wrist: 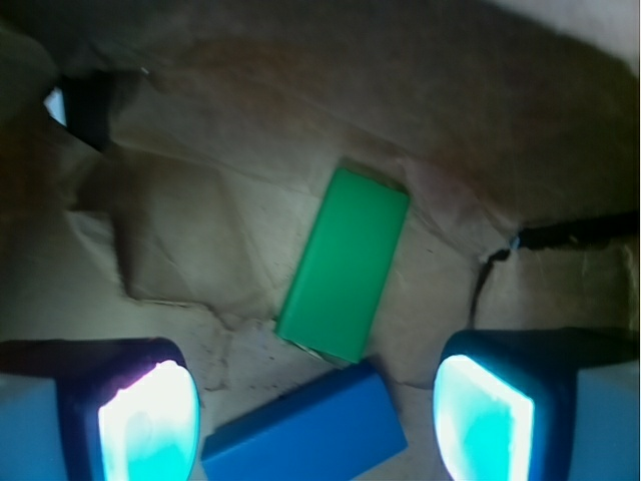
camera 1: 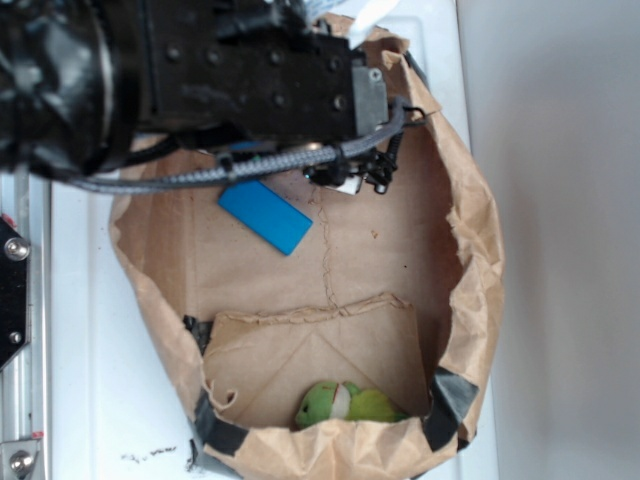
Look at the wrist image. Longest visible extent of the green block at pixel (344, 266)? Approximately 64 millimeters
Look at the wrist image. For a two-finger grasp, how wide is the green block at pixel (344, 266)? Approximately 30 millimeters
